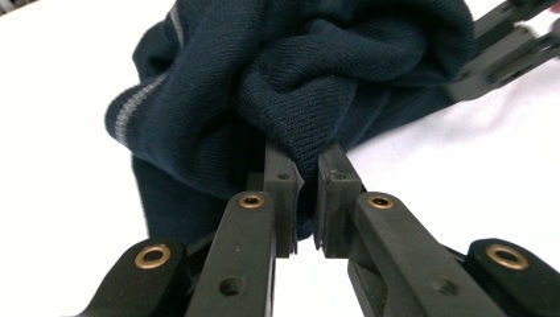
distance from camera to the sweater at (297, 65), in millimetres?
96 millimetres

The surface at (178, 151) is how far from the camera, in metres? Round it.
0.10 metres

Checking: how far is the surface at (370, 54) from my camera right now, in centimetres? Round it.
10 centimetres

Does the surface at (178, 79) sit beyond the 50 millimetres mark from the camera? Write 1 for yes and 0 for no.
1

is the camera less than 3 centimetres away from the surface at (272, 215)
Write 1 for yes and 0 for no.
0

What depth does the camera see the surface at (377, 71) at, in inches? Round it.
4 inches

